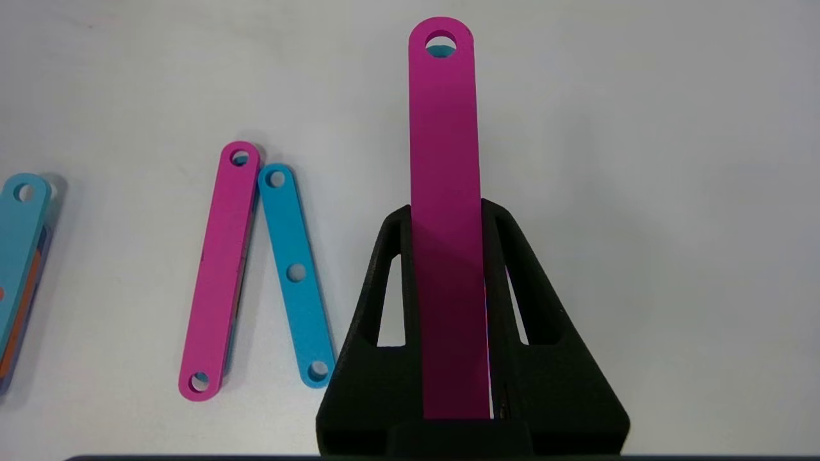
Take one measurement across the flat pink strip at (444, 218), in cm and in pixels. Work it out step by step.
Physical span ~ 2.0 cm
Edges: (411, 220), (481, 216)
Apparent span = sqrt((481 - 411)**2 + (220 - 216)**2) = 70 px
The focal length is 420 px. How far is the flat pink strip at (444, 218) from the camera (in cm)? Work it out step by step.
Depth = focal length * physical span / apparent span = 420 * 2.0 / 70 = 12.0 cm
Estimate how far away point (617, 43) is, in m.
0.253
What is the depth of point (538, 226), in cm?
23.1
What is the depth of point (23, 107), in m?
0.218
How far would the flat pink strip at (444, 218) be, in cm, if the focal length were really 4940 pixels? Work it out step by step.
Depth = focal length * physical span / apparent span = 4940 * 2.0 / 70 = 141.1 cm
